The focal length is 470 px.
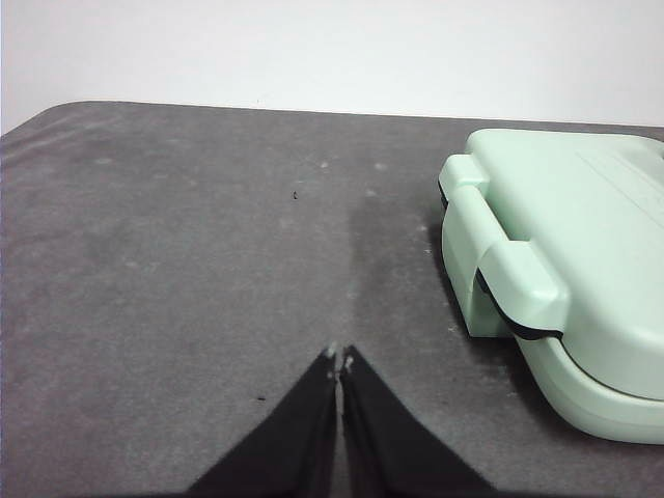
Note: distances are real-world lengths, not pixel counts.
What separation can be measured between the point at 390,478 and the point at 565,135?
0.38m

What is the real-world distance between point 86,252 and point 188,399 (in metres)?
0.17

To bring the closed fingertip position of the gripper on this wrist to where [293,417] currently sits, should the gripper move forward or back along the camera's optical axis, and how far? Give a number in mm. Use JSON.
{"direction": "back", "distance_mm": 38}

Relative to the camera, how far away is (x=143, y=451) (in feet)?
0.74

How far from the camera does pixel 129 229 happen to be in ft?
1.28

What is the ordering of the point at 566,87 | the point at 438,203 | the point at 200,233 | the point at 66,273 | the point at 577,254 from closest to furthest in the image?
the point at 577,254 → the point at 66,273 → the point at 200,233 → the point at 438,203 → the point at 566,87

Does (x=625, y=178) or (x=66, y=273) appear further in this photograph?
(x=66, y=273)

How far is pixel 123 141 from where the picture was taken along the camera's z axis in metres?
0.55

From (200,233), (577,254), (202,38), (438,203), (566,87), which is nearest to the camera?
(577,254)

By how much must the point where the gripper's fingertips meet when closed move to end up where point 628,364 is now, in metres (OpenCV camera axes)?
(0.117, 0.017, 0.070)

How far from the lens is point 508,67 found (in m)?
0.67

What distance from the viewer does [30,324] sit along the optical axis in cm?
29.3

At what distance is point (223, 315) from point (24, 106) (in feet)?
1.88

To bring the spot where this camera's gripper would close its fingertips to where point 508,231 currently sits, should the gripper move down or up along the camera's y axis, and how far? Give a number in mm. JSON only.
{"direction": "up", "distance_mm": 40}

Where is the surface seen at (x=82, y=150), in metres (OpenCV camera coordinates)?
(-0.283, -0.109, 0.521)

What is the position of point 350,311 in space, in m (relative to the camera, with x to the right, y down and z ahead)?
(0.007, 0.042, 0.320)

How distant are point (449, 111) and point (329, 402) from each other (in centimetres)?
67.2

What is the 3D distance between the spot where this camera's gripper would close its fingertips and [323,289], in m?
0.21

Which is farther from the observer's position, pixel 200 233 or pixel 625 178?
pixel 200 233

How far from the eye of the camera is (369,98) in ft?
2.25

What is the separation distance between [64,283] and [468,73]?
0.58 meters

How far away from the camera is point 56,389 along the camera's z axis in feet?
0.83

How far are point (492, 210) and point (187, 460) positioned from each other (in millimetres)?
229

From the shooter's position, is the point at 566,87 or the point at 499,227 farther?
the point at 566,87

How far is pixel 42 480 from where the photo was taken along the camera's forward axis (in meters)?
0.21

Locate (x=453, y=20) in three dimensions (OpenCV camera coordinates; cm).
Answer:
(15.3, -30.8, 63.6)

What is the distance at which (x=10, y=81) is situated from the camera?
651 millimetres
